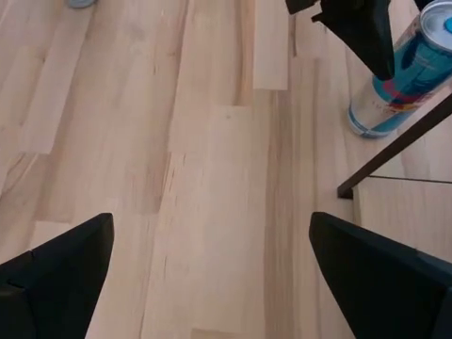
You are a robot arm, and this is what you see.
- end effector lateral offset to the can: 17.4 centimetres right
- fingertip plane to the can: 14.1 centimetres
